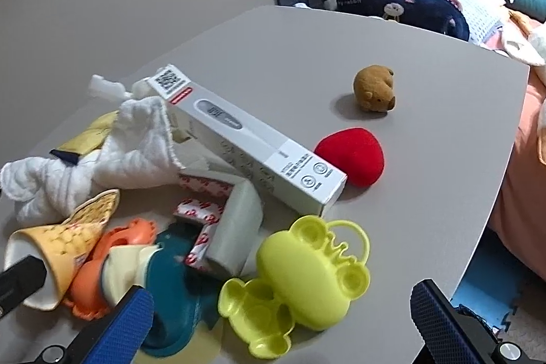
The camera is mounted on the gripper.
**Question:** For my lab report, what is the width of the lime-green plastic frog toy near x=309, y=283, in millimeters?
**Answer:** 53 millimeters wide.

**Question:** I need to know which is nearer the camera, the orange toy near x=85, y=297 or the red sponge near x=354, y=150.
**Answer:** The orange toy is the nearer one.

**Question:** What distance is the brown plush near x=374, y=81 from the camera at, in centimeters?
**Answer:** It's about 24.3 centimeters away.

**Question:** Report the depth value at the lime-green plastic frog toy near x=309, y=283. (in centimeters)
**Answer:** It's roughly 14.0 centimeters from the lens.

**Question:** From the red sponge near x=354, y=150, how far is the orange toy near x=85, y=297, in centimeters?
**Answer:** It's about 19.4 centimeters.

